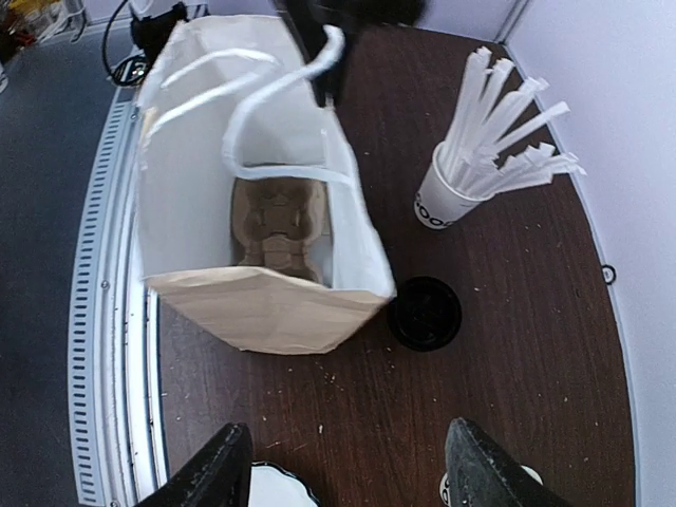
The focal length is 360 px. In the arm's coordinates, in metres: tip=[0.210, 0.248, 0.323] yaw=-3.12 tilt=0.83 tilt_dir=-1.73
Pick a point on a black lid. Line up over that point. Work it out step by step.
Black lid: at (426, 312)
Going straight down, the gripper lands at: (295, 408)
Error right in the picture ≈ 0.154 m
Error up in the picture ≈ 0.112 m
Picture right, in the arm's axes = (cos(yaw), sin(yaw)) = (cos(-3.12), sin(-3.12)) = (-1.000, -0.022)
Picture up, in the arm's axes = (-sin(yaw), cos(yaw)) = (0.022, -1.000)
Move = error right · picture right + error up · picture up = 0.154 · (-1.000, -0.022) + 0.112 · (0.022, -1.000) = (-0.152, -0.115) m
Target = tip + move = (0.210, 0.248) + (-0.152, -0.115) = (0.058, 0.133) m
Length of the move = √((-0.152)² + (-0.115)²) = 0.191 m
Lined up before the move (within 0.02 m)? 0.191 ≥ 0.02, so no
